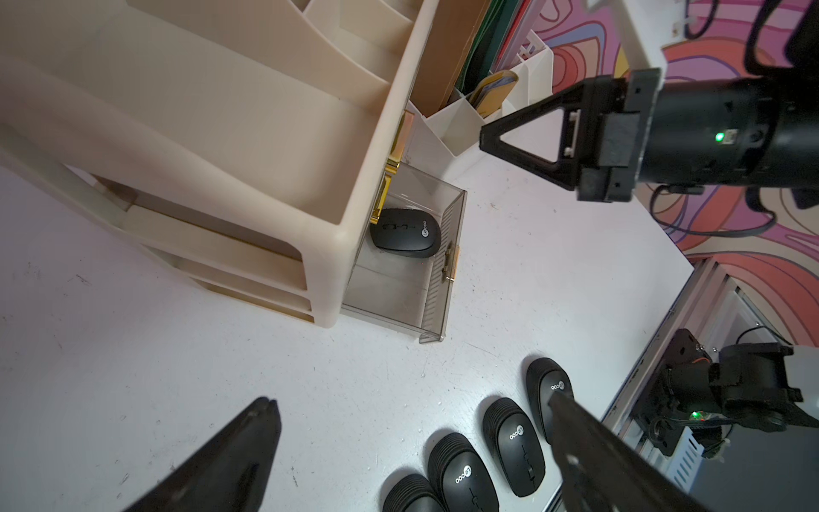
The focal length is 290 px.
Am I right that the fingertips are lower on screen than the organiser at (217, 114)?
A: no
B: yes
B
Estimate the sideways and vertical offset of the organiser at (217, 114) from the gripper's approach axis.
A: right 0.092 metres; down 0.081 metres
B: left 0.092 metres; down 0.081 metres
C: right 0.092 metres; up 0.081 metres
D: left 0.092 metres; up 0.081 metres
D
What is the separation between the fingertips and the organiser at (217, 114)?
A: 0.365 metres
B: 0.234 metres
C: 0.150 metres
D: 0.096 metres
C
